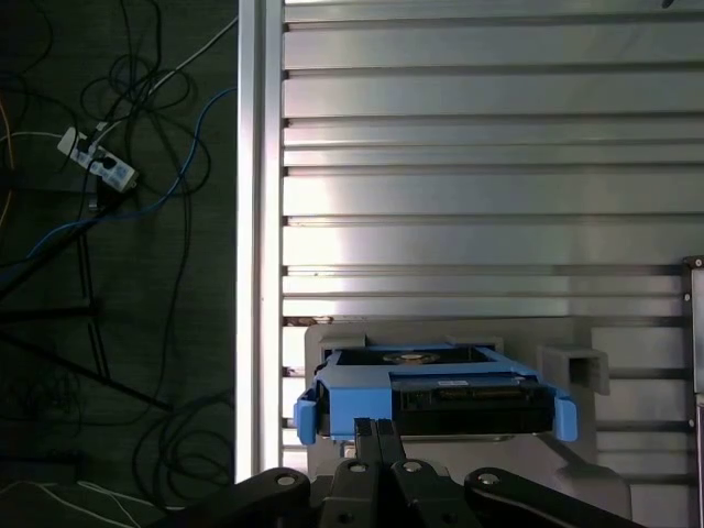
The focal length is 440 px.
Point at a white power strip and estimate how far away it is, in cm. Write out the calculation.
Position in the image: (121, 176)
Edges: (62, 136), (134, 185)
Apparent size = √((134 - 62)² + (185 - 136)²) = 87 px
Physical size ≈ 25.0 cm
Distance = focal length × physical size / apparent size = 440 × 25.0 / 87 = 126.4 cm
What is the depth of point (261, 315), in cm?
34.8
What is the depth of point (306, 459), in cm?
33.8
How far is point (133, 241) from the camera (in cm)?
121.7
